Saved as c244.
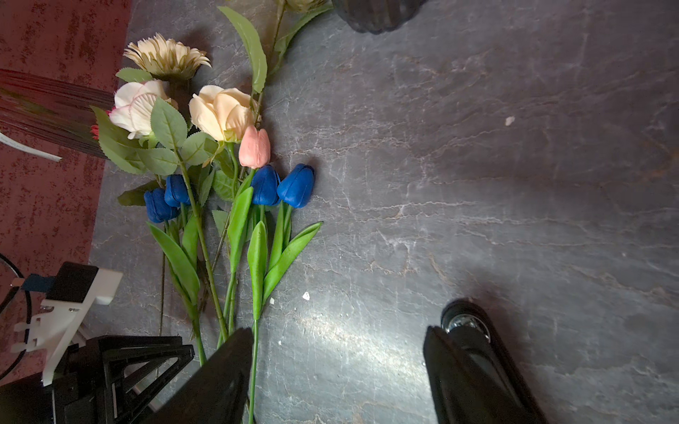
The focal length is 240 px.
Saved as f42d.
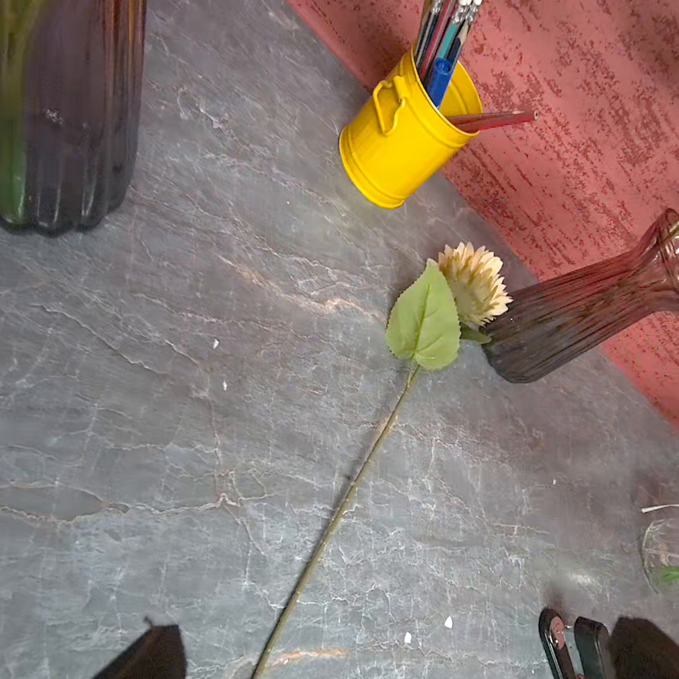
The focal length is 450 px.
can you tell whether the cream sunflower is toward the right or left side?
Right
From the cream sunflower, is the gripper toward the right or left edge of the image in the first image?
Right
